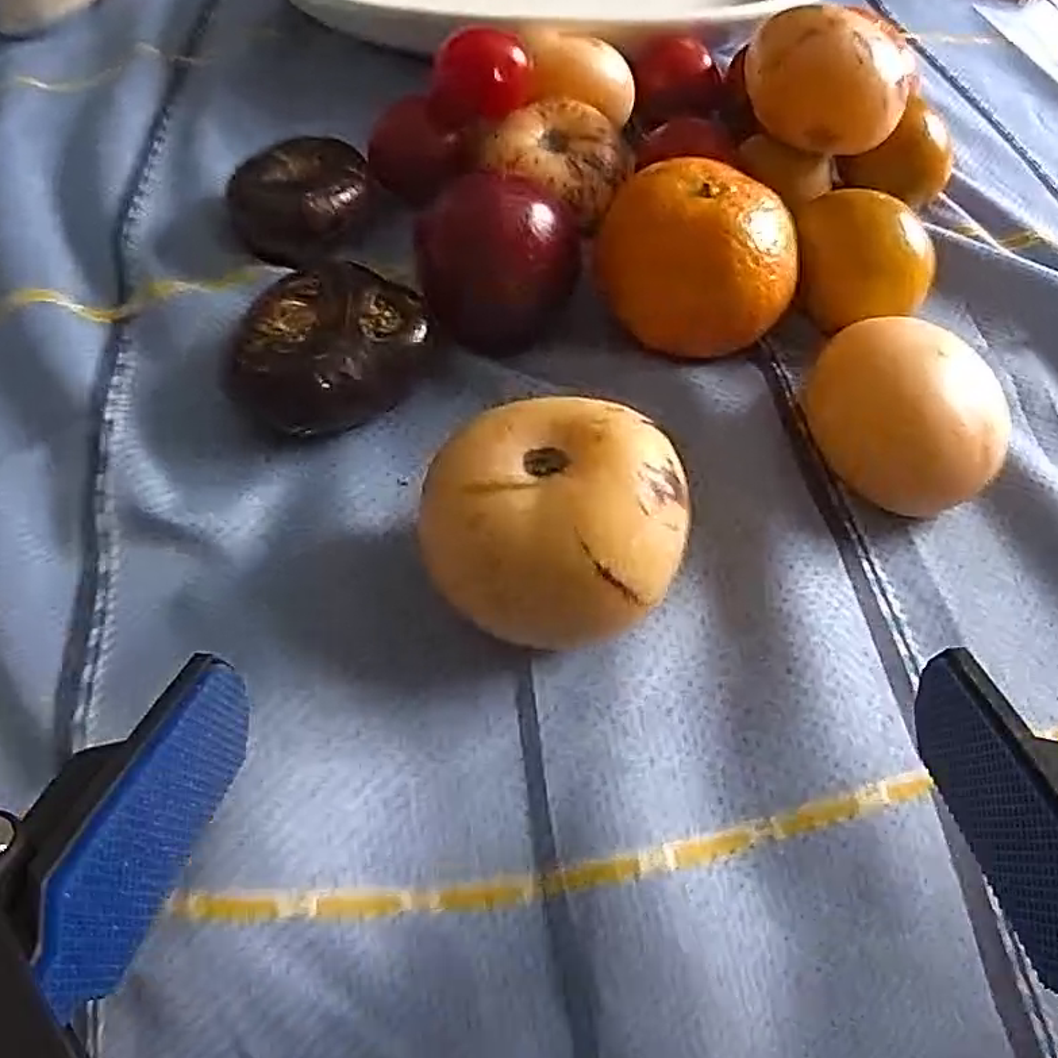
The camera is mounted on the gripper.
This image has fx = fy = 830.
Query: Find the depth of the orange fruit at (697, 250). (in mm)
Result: About 170mm
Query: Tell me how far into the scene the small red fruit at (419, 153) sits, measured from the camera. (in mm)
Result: About 215mm
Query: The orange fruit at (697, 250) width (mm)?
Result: About 45mm
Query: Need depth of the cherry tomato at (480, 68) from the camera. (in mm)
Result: About 202mm
